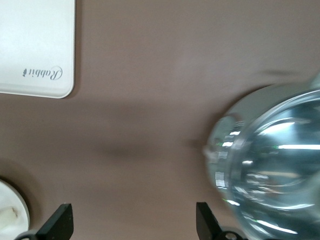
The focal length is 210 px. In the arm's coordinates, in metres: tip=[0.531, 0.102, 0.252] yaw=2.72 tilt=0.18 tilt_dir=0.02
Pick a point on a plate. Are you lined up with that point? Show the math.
Plate: pixel (18, 196)
Spot straight below the gripper: (162, 135)
Offset right in the image ≈ -0.324 m
Offset up in the image ≈ -0.144 m
Image right, in the arm's axes = (cos(yaw), sin(yaw)) = (cos(2.72), sin(2.72)) = (-0.912, 0.409)
Image up, in the arm's axes = (-sin(yaw), cos(yaw)) = (-0.409, -0.912)
Move = offset right * image right + offset up * image up = -0.324 * (-0.912, 0.409) + (-0.144) * (-0.409, -0.912) = (0.354, -0.001) m
Goal = tip + move = (0.531, 0.102) + (0.354, -0.001) = (0.885, 0.101) m
Distance to move = sqrt(0.354^2 + (-0.001)^2) = 0.354 m
Lined up (within 0.02 m)? 0.354 >= 0.02, so no
